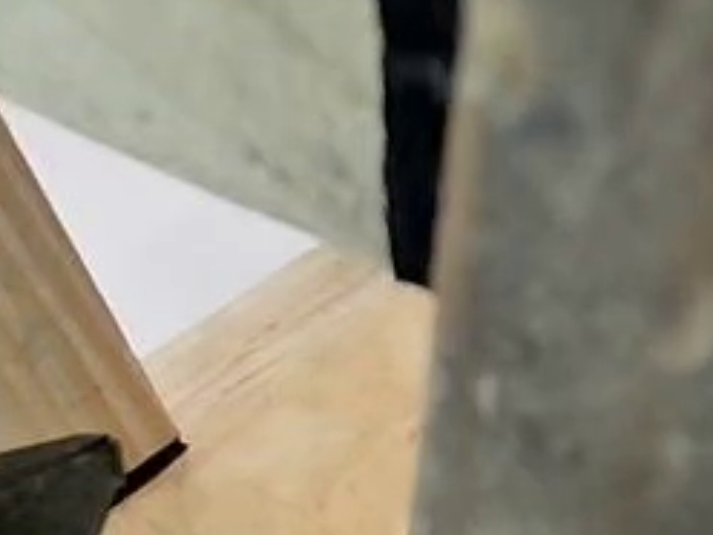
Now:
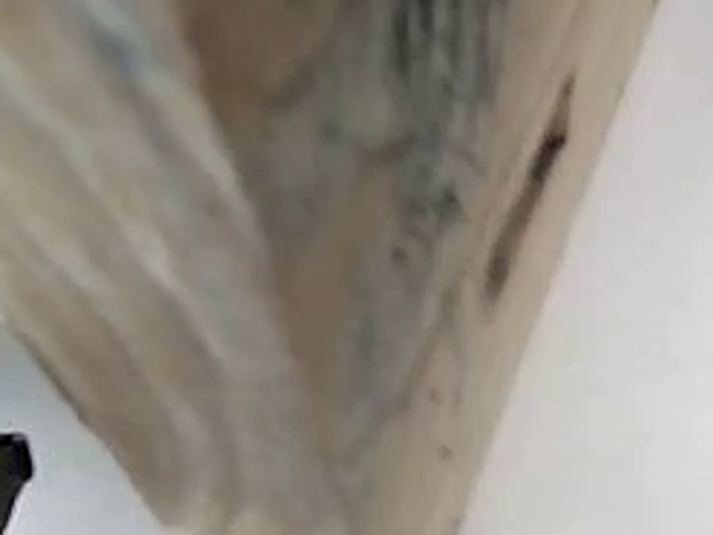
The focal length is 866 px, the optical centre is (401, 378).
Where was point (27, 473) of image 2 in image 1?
on the gripper
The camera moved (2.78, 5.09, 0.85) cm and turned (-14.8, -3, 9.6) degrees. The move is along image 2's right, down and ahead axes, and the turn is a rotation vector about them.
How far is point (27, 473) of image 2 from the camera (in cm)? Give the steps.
Same point in image 1: it moves with the camera, so can't triangulate
Estimated depth ≈ 9.5 cm
